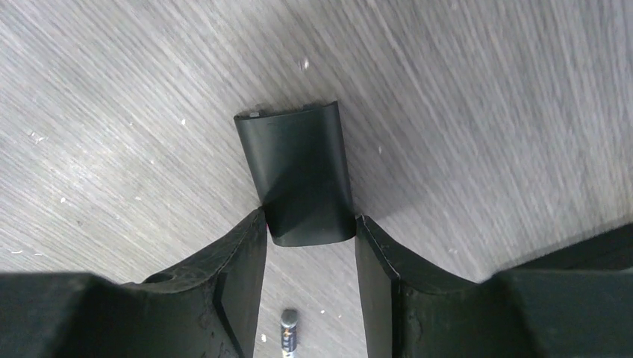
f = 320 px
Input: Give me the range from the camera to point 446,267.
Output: 17.1 cm
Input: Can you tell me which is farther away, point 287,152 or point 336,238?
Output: point 336,238
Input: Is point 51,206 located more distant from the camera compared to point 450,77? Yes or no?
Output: yes
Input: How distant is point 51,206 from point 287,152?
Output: 12.2 cm
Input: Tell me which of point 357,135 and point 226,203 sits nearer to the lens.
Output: point 357,135
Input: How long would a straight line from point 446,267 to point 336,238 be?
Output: 6.9 cm
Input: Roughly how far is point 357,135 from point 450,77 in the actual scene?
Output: 3.9 cm
